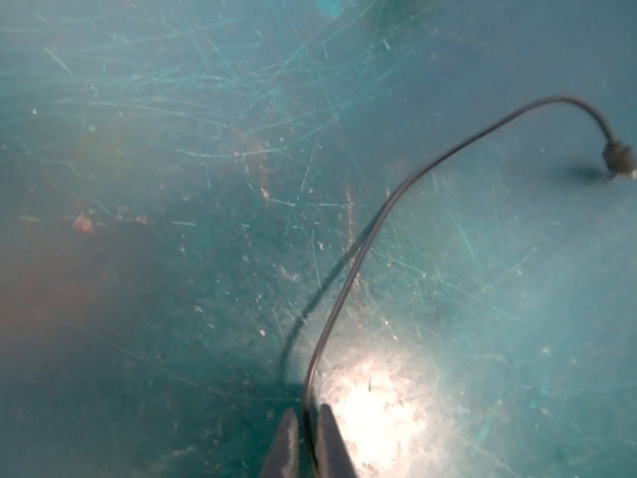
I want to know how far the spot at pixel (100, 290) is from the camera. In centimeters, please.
approximately 9.2 centimeters
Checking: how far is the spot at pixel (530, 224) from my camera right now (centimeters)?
approximately 13.0 centimeters
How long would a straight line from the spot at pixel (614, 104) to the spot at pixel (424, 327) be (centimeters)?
approximately 15.9 centimeters
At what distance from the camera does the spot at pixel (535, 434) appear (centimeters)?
approximately 10.9 centimeters
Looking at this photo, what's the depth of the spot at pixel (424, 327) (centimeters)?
approximately 11.0 centimeters
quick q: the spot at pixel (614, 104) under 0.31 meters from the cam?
yes
